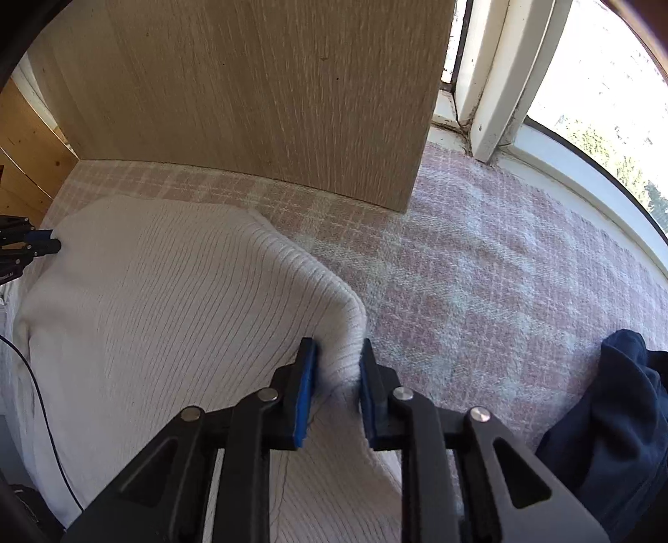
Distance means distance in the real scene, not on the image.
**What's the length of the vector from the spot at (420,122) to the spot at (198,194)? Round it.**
15 cm

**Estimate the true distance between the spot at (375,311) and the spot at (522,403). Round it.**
10 cm

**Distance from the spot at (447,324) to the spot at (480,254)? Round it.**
5 cm

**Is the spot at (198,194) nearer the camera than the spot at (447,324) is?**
no

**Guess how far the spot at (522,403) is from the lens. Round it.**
10 cm

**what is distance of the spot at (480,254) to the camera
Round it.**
13 cm

